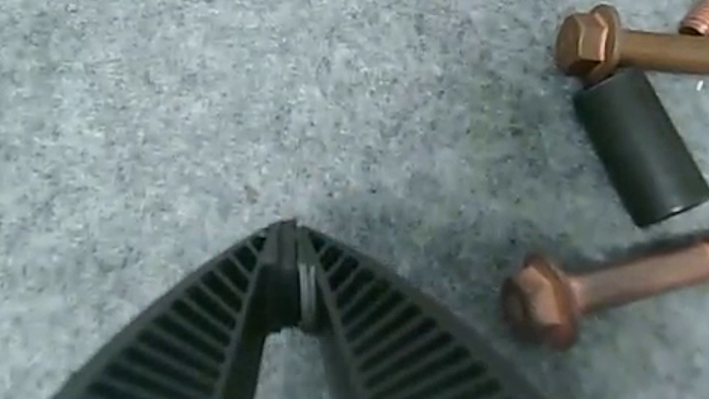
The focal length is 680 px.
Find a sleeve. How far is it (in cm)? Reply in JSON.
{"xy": [638, 147], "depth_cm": 15.7}
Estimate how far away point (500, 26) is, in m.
0.185
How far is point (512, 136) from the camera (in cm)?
17.2
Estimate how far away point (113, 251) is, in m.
0.159
